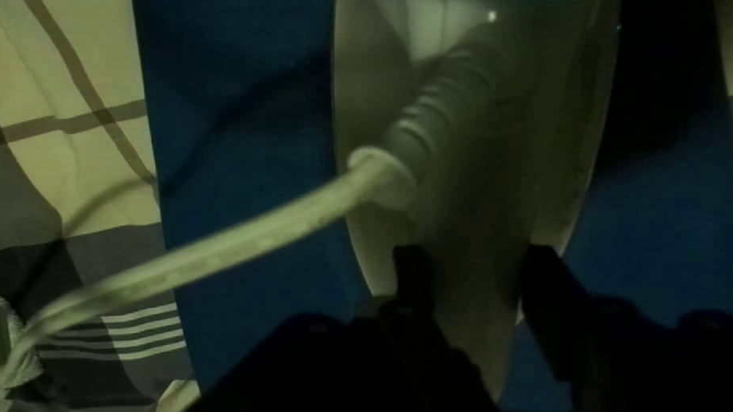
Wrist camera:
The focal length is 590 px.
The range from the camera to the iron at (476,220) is 15.3cm.
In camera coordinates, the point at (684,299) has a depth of 30.9cm.
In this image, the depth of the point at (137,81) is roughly 29.7cm.
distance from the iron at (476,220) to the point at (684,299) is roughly 21.4cm
